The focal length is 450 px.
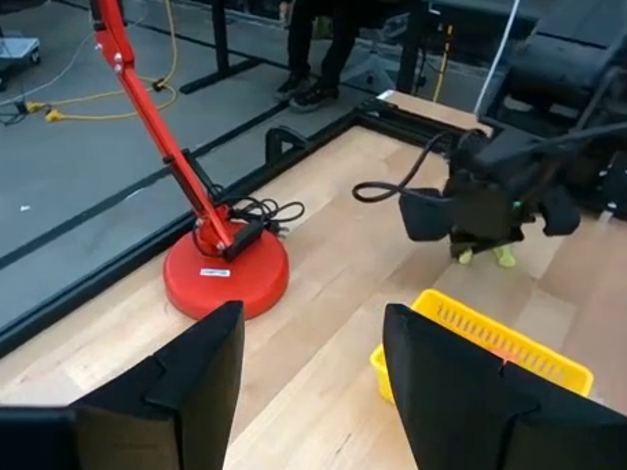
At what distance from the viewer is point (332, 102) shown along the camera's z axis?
2.912m

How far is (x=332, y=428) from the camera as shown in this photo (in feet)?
1.309

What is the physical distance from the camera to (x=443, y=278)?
552 mm

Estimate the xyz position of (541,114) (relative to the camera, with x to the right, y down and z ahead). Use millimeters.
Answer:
(189, -100, 391)

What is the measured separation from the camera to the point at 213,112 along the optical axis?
9.138 feet

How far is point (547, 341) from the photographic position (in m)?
0.490

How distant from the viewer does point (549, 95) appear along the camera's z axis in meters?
0.374

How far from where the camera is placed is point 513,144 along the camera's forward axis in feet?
1.246

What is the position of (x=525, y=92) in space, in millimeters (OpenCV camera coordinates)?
(174, -117, 386)

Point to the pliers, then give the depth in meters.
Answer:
(506, 257), 0.563 meters

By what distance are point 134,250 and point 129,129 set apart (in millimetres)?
2294

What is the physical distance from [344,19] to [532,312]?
2.383 metres

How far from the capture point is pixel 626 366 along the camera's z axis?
1.550ft

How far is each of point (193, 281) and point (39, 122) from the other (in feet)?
8.811

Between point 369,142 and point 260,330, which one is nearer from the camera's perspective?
point 260,330

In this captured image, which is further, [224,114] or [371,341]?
[224,114]

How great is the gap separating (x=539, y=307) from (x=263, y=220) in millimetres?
334

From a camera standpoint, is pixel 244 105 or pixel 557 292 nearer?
pixel 557 292
